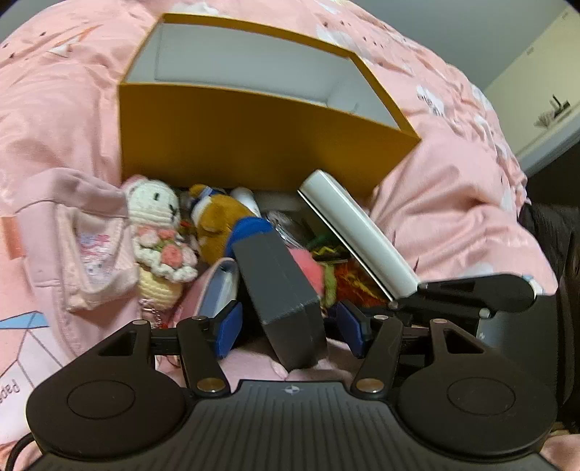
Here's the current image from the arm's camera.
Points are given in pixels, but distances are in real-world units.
Point (352, 88) and point (318, 155) are 129 mm apart.
In the depth comparison of point (194, 130) and point (417, 136), the closer one is point (194, 130).
Depth-wise, point (158, 212) exceeds point (135, 124) by 25 mm.
The straight-line distance between point (194, 130) and point (135, 124) is 40 mm.
Looking at point (220, 64) and point (318, 155), the camera sits closer to point (318, 155).
The range from the camera to point (352, 88) is 262 mm.
